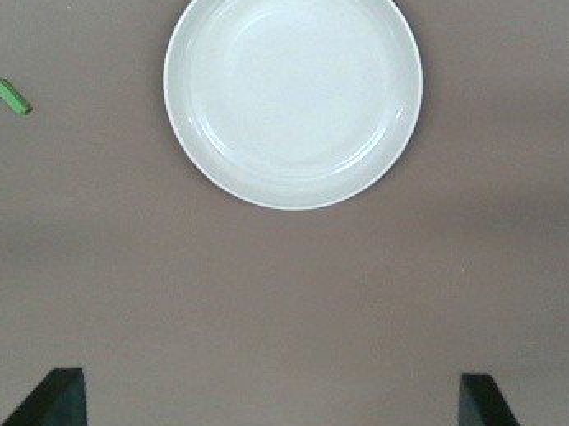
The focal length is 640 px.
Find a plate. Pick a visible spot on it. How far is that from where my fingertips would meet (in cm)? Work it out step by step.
Where the fingertips would meet: pixel (277, 387), depth ≈ 16.4 cm
Plate: pixel (291, 78), depth ≈ 50.9 cm
Forward = object depth - fingertip depth = 50.9 - 16.4 = 34.5 cm
Right of the fingertips ≈ -1.1 cm
Down from the fingertips ≈ -12.1 cm
Straight-line distance = √(forward² + right² + down²) = √(34.5² + (-1.1)² + (-12.1)²) = 36.6 cm
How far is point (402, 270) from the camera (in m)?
0.55
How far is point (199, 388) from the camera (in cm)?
58.7
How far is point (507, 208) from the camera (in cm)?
53.7
